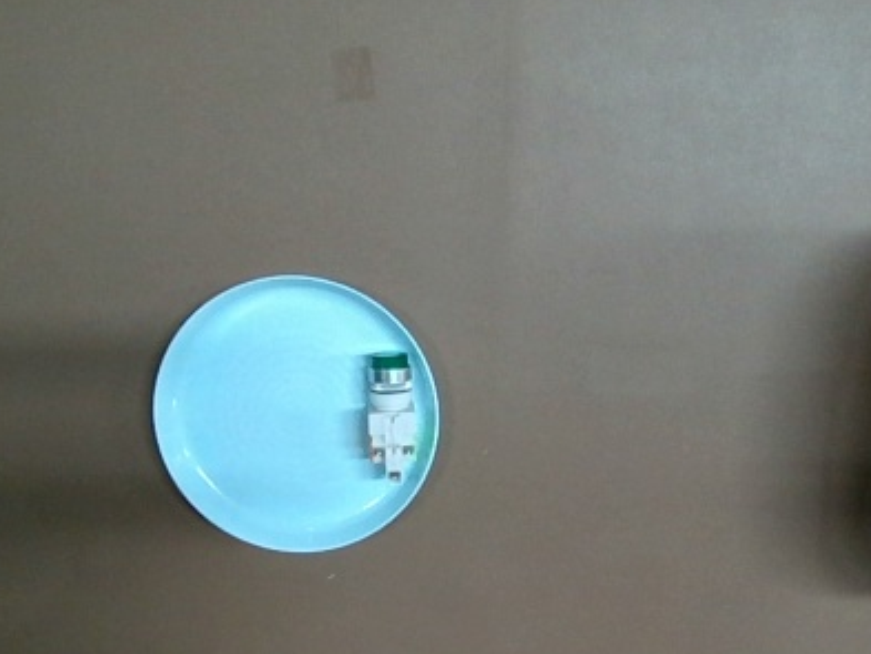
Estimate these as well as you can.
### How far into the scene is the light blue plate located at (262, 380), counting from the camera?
22.3 in.

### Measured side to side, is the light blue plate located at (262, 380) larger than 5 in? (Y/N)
Y.

